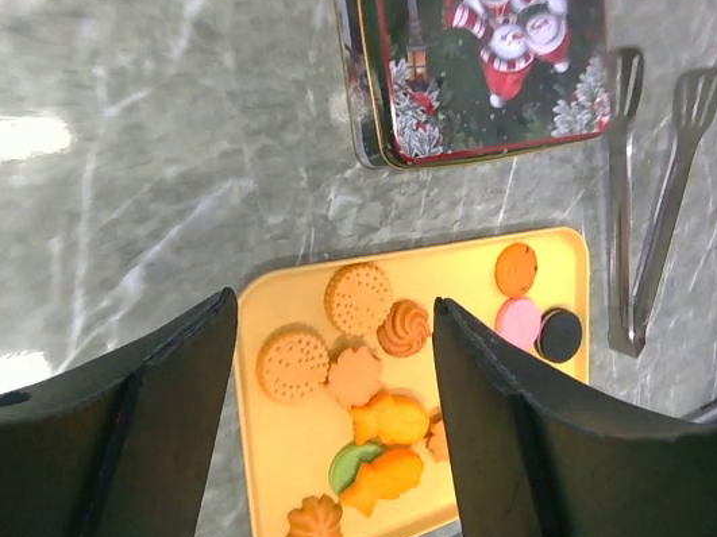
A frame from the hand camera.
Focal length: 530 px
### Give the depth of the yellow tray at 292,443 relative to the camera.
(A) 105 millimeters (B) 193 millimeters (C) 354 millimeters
C

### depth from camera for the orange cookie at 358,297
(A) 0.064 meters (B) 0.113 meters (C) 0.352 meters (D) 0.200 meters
C

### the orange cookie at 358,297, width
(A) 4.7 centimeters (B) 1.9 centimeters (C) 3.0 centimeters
A

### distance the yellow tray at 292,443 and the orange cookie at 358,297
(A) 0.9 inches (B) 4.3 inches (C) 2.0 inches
B

